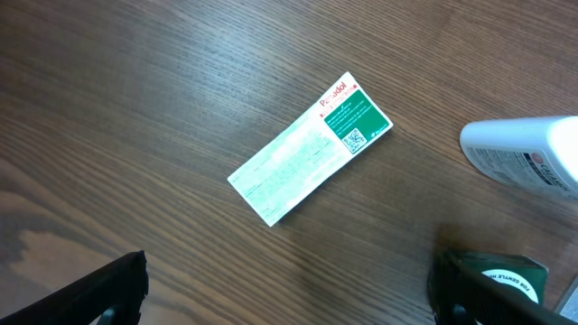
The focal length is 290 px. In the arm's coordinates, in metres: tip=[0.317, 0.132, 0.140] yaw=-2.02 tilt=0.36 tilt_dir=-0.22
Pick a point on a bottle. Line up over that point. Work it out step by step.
Bottle: at (520, 149)
Spot straight below the gripper: (303, 191)
Gap right in the picture ≈ 0.123 m
Gap up in the picture ≈ 0.036 m
Picture right, in the arm's axes = (cos(yaw), sin(yaw)) = (cos(-2.02), sin(-2.02)) = (-0.434, -0.901)
Picture up, in the arm's axes = (-sin(yaw), cos(yaw)) = (0.901, -0.434)
Move = gap right × picture right + gap up × picture up = 0.123 × (-0.434, -0.901) + 0.036 × (0.901, -0.434) = (-0.021, -0.126) m
Target = tip + move = (0.317, 0.132) + (-0.021, -0.126) = (0.296, 0.006) m
Length of the move = √((-0.021)² + (-0.126)²) = 0.128 m
Lined up before the move (within 0.02 m)? 0.128 ≥ 0.02, so no
